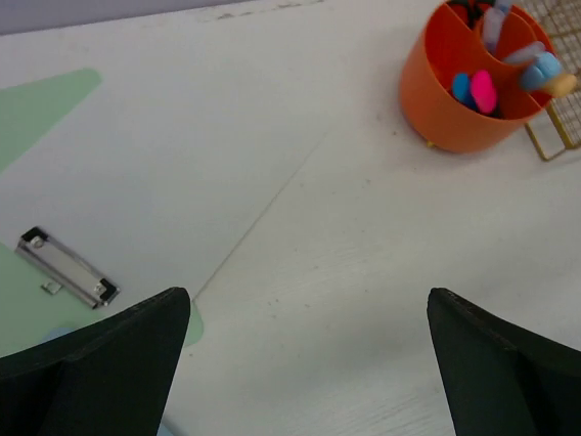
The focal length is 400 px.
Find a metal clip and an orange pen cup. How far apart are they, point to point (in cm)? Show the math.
Metal clip: at (66, 269), depth: about 36.8 cm
Orange pen cup: at (463, 86), depth: about 36.5 cm
Difference in the image plane: about 40.5 cm
Depth difference = 36.8 - 36.5 = 0.3 cm
Total distance = sqrt(difference in the image plane^2 + depth difference^2) = sqrt(40.5^2 + 0.3^2) = 40.5 cm
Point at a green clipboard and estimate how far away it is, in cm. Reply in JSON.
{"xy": [33, 297], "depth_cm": 35.9}
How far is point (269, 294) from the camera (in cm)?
39.8
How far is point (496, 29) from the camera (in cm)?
37.2
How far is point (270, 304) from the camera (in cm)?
39.7
